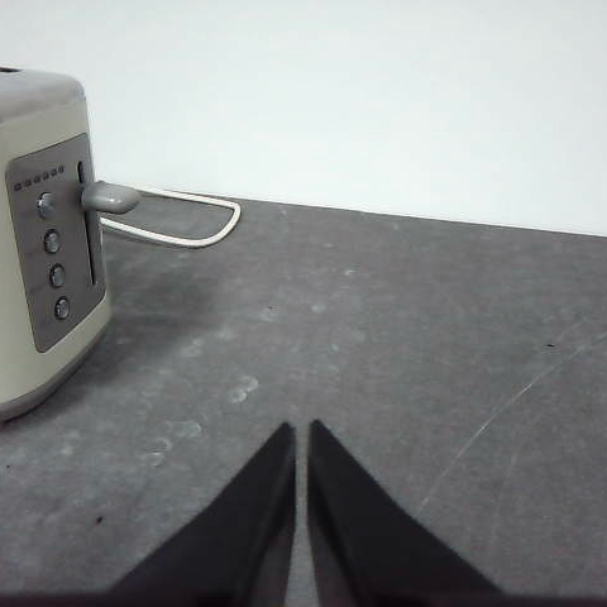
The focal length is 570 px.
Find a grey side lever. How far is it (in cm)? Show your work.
Position in the image: (109, 197)
Edges: (81, 194), (136, 201)
Span in pixels = √((136 − 81)² + (201 − 194)²) = 55 px
Real span ≈ 3.2 cm
Depth = focal length × real span / span in pixels = 570 × 3.2 / 55 = 33.2 cm
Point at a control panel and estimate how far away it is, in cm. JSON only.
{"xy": [55, 240], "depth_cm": 32.3}
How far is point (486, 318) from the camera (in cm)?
49.4
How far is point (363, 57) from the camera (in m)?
0.658
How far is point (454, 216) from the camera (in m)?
0.724
